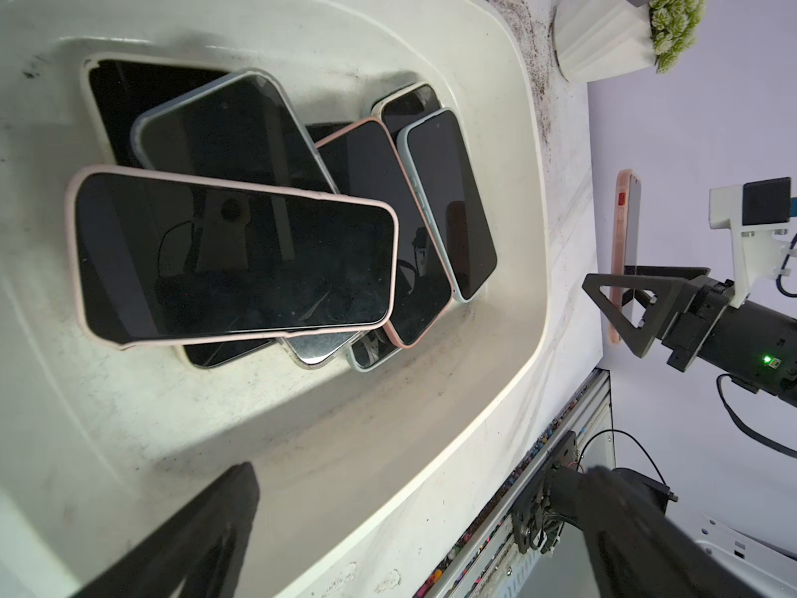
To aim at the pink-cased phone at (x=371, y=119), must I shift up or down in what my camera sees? up
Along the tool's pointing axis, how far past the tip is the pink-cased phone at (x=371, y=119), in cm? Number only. 20
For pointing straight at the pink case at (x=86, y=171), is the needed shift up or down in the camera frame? up
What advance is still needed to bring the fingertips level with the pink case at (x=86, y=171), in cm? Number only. 8
